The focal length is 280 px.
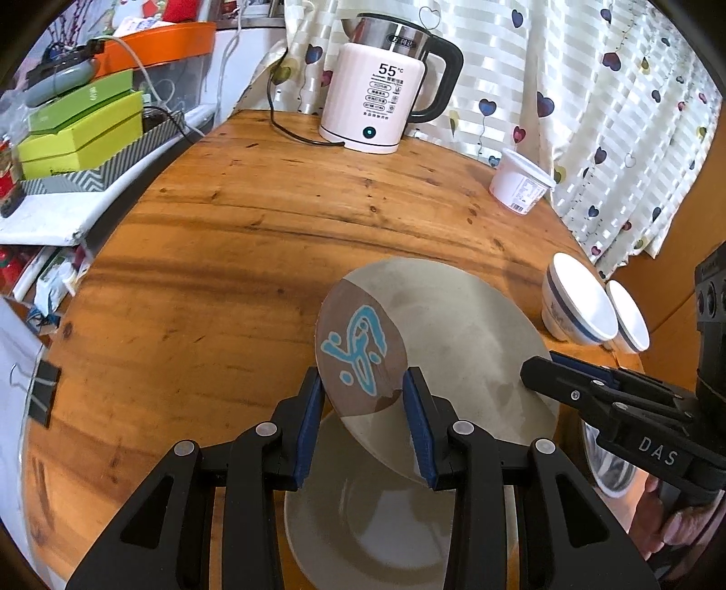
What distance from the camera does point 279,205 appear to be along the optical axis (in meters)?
0.265

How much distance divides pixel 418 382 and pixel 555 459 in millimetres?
61

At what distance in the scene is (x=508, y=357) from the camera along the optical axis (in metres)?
0.156

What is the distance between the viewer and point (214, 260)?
0.670ft

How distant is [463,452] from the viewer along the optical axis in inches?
2.69

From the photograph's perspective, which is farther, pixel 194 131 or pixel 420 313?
pixel 194 131

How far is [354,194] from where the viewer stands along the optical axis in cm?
31.0

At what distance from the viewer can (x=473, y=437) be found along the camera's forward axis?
7.1 cm

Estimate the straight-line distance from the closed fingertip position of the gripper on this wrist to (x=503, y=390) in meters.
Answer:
0.085

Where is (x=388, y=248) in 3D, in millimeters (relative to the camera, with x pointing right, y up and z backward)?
(27, 53, -263)

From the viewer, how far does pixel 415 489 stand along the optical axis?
0.131 metres

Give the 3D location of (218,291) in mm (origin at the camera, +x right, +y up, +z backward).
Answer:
(-107, 10, -189)

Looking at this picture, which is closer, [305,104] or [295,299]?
[295,299]

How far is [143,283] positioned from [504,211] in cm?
50.4

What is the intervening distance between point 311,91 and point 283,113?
0.240 feet

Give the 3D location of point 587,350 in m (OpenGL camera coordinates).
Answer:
(0.285, -0.057, -0.263)

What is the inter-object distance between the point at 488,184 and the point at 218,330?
0.529 m

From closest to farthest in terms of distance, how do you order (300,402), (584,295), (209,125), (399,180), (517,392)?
(300,402) < (517,392) < (584,295) < (399,180) < (209,125)

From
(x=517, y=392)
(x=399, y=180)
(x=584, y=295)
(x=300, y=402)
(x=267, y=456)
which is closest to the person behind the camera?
(x=267, y=456)

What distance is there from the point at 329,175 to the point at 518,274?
0.877 ft

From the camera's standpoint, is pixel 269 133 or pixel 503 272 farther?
pixel 269 133

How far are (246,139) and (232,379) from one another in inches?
14.67

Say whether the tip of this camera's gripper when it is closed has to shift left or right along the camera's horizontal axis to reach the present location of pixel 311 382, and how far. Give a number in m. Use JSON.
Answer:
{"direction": "left", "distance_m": 0.019}

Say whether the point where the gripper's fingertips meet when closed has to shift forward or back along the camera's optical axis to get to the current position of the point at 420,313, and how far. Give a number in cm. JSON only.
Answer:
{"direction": "forward", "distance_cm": 3.1}

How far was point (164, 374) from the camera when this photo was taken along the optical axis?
14.3cm

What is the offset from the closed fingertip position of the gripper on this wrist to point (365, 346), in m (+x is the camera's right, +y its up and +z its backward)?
(0.003, 0.014, -0.003)

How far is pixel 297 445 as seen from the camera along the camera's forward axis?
74 mm
